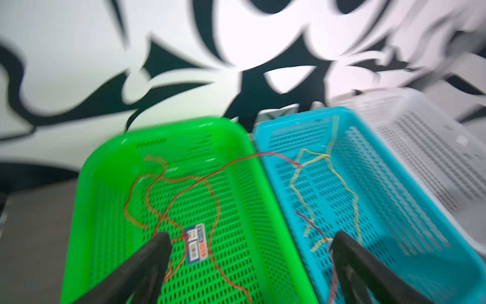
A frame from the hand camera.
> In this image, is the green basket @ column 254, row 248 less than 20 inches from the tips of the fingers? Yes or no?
yes
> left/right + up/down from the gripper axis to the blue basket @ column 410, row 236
12.0 inches right and 7.8 inches down
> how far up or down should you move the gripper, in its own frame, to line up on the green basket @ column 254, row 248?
7.9 inches down
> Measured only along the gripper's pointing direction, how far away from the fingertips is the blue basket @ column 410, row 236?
5.9 inches
